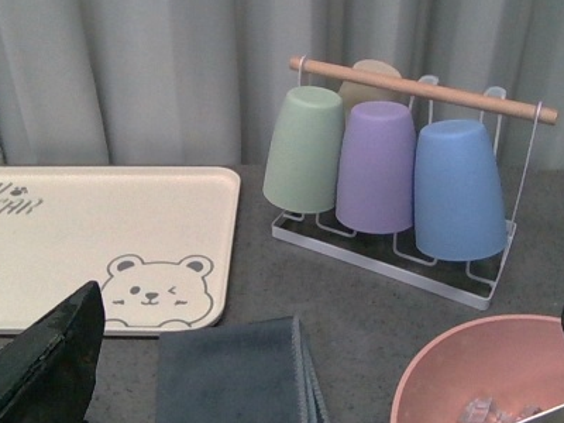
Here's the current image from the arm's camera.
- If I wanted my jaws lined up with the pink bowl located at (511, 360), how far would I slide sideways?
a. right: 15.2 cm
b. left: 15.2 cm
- a
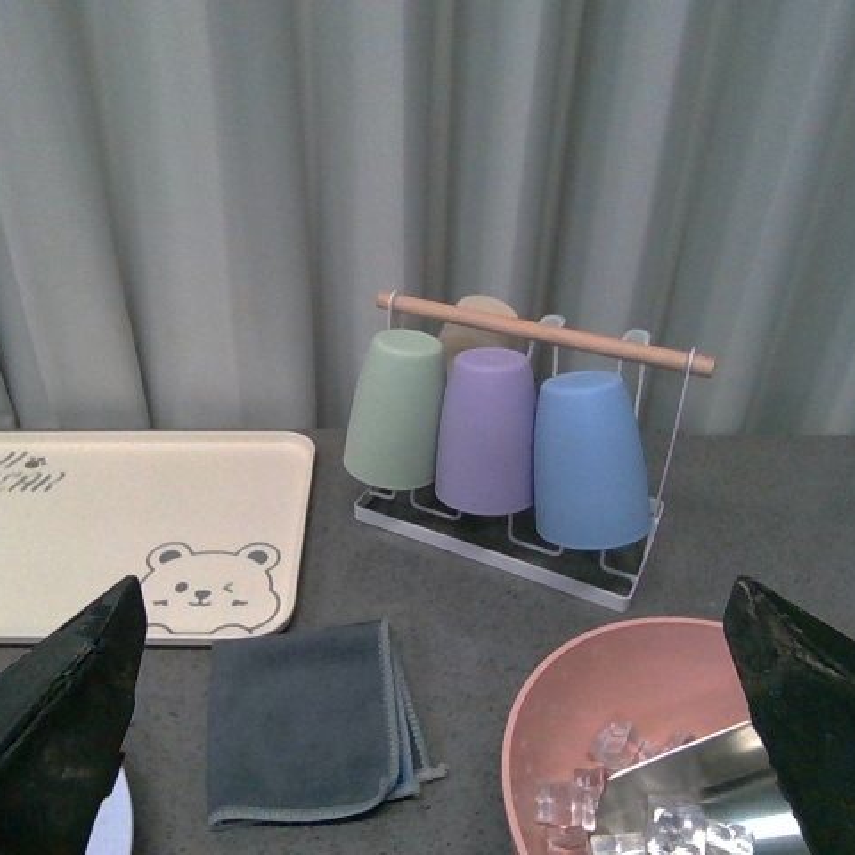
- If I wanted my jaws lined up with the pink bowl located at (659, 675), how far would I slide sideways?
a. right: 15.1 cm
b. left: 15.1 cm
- a
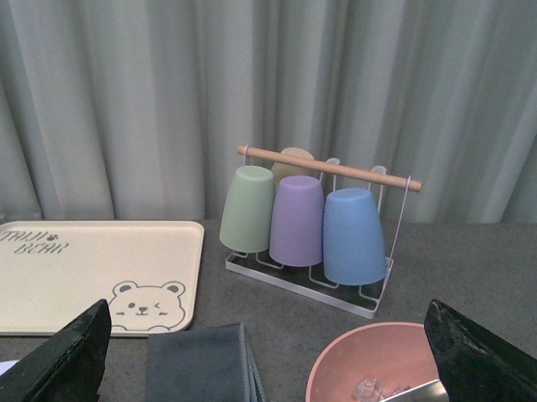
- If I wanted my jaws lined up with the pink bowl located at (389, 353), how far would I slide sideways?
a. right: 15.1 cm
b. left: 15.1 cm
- a
